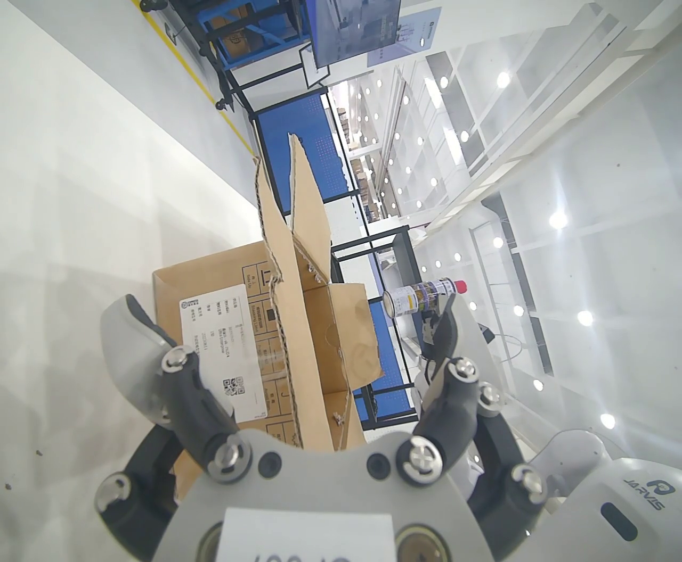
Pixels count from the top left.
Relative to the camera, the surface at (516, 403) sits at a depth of 509.4cm.
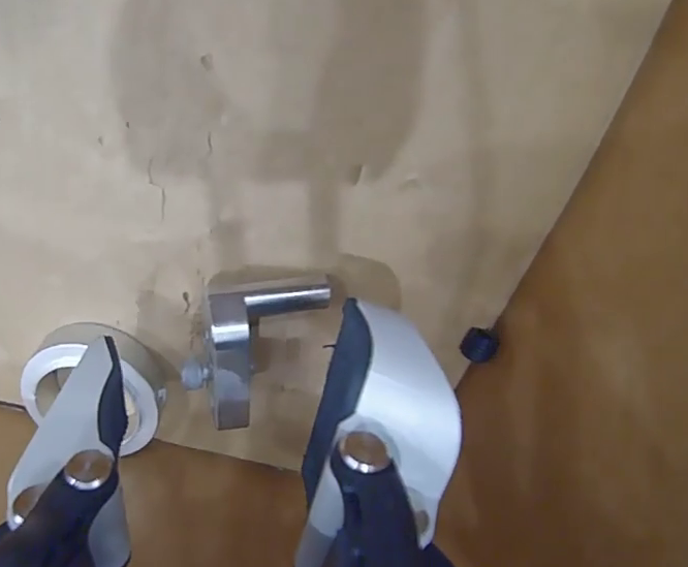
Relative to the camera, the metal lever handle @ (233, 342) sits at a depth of 12.9cm.
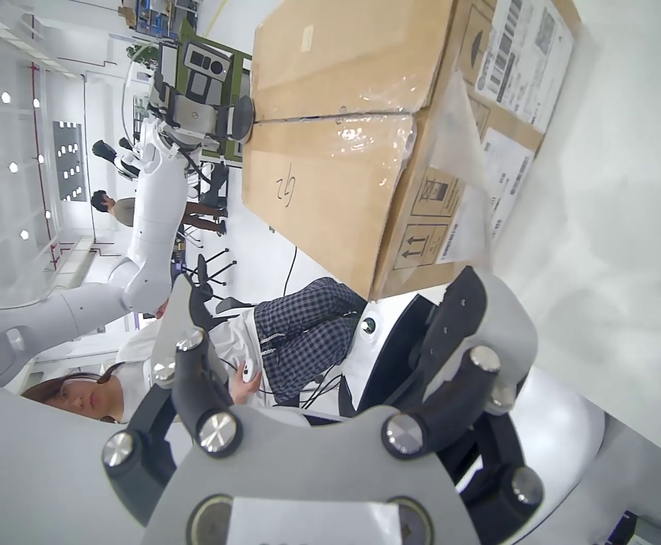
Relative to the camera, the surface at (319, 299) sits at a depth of 87.4cm.
